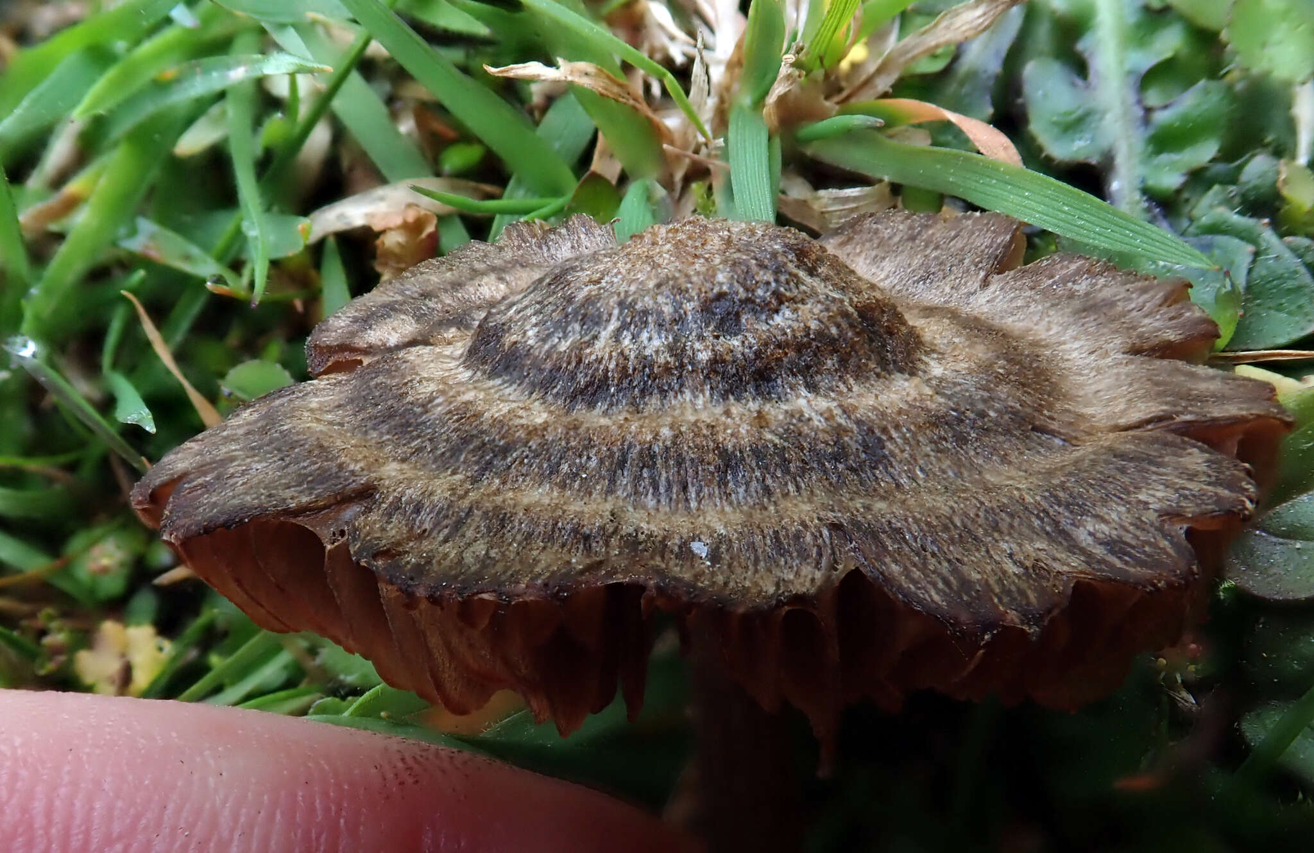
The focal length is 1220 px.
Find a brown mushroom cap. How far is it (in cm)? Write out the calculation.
Pixel: (732, 465)
Edge pixels: (133, 497), (1268, 450)
Size in pixels = √((1268 - 133)² + (497 - 450)²) = 1136 px
Actual size ≈ 3.6 cm
Depth = focal length × actual size / size in pixels = 1220 × 3.6 / 1136 = 3.9 cm
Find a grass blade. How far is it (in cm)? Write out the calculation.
Pixel: (1005, 194)
Edge pixels: (804, 146), (1211, 264)
Size in pixels = √((1211 - 804)² + (264 - 146)²) = 424 px
Actual size ≈ 1.9 cm
Depth = focal length × actual size / size in pixels = 1220 × 1.9 / 424 = 5.5 cm
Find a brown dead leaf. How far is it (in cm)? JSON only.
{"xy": [586, 81], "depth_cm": 5.9}
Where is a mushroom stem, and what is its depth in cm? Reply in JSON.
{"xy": [742, 762], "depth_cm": 4.5}
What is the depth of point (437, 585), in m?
0.034
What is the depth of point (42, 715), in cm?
4.6
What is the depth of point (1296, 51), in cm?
5.3
